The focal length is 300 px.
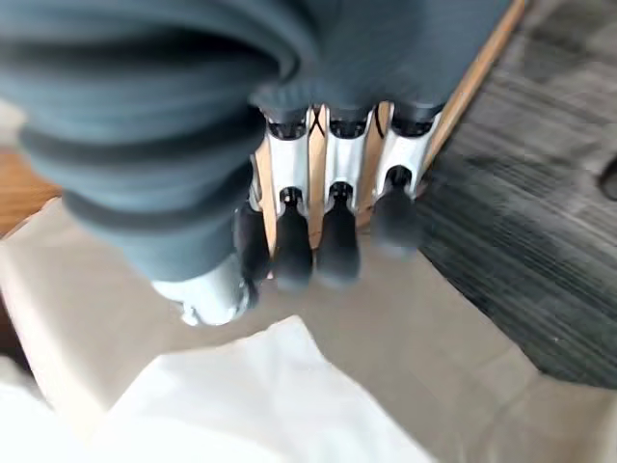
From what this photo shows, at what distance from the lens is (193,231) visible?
6.4 cm

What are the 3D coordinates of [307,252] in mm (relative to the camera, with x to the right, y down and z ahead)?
(5, 3, 125)

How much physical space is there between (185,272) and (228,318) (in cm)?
3.5

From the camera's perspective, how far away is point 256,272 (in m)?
0.118

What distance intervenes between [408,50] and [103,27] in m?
0.065

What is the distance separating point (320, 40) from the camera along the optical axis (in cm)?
6.4

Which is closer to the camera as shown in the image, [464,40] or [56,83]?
[56,83]

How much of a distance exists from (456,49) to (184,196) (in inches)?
2.97

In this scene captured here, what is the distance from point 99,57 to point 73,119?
0.036 ft

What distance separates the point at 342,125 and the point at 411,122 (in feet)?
0.084

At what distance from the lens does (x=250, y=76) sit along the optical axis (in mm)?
56

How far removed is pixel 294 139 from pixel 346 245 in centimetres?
4.7

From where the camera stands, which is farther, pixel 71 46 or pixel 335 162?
pixel 335 162

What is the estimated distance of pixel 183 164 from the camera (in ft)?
0.176

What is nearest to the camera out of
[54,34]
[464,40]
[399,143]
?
[54,34]

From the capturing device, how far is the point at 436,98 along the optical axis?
0.302 feet

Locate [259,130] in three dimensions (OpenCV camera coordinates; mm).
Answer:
(-7, -25, 66)

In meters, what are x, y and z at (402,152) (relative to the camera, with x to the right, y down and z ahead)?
(0.042, -0.036, 0.119)

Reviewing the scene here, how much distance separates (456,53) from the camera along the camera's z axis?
0.255 feet

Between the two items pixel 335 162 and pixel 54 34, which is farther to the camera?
pixel 335 162

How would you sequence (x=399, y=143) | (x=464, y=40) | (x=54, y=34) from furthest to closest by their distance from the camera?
(x=399, y=143) > (x=464, y=40) > (x=54, y=34)

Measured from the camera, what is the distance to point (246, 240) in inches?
4.82

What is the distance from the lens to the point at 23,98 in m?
0.047
